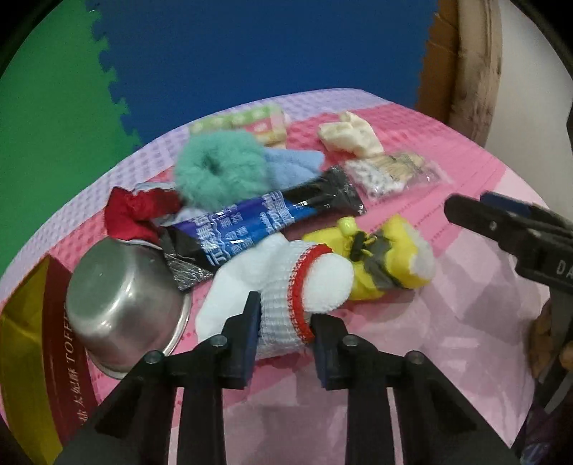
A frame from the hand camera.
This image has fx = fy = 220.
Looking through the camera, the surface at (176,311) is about 0.136 meters away.
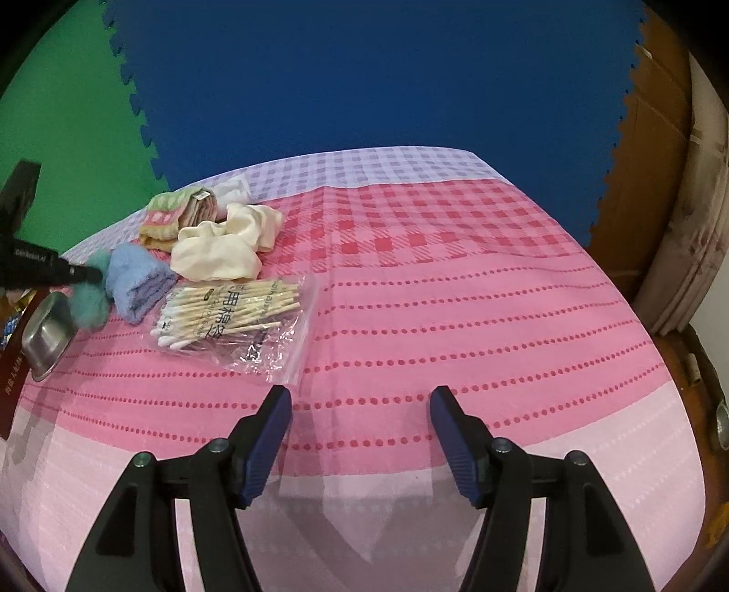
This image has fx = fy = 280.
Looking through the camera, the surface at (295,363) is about 0.130 meters away.
